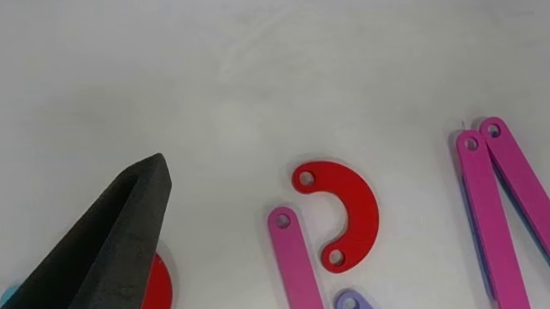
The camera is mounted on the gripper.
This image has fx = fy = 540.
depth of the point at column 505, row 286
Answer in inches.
Estimated at 12.4 in.
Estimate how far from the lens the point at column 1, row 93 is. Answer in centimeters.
I'd say 32.3 cm.
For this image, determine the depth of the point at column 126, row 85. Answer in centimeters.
It's about 33.2 cm away.
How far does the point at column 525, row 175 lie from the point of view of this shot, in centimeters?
The camera is 33.4 cm from the point at column 525, row 175.
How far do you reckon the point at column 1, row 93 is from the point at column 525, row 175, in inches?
It comes to 12.5 in.
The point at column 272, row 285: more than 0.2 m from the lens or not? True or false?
True.
